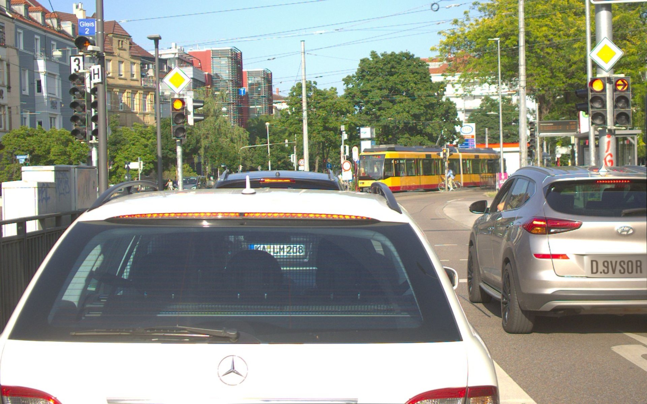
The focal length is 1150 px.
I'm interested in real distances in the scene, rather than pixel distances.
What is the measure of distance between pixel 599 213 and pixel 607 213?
0.07m

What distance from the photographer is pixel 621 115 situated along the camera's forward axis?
74.9 m

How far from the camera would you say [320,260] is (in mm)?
3641

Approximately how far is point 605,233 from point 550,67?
59.4 m

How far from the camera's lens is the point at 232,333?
3319 mm

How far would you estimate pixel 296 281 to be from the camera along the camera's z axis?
11.2 feet

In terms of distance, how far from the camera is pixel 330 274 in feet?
12.1

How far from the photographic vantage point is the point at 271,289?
3.99 meters

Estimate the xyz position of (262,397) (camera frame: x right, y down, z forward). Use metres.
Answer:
(-0.17, 0.56, 3.28)

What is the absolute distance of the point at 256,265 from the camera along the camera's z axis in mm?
3673

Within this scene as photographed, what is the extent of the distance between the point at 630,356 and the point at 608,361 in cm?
30

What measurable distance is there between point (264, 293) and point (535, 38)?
211 ft

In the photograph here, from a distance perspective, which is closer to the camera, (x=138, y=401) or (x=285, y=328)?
(x=138, y=401)

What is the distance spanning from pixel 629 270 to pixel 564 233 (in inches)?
27.0

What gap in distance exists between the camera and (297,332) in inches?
132

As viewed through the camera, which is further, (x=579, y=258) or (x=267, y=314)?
(x=579, y=258)

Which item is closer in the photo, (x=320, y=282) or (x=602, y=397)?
(x=320, y=282)

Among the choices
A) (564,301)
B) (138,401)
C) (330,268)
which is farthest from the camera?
(564,301)

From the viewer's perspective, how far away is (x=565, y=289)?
10.5m

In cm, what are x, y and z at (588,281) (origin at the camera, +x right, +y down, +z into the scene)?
(242, 75, 1045)

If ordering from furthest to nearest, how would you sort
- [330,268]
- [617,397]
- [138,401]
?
1. [617,397]
2. [330,268]
3. [138,401]

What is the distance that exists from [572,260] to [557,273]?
18cm

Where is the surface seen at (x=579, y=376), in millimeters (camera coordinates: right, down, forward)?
(2027, 1389, 9054)
